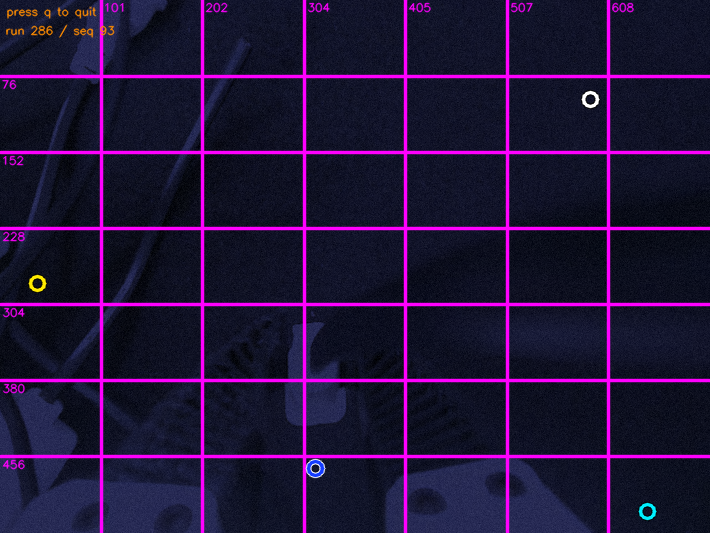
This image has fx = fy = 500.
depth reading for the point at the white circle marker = 0.166 m
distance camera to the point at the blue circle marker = 0.162 m
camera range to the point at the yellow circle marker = 0.172 m
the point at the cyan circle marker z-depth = 0.154 m
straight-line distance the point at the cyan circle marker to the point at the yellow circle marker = 0.209 m
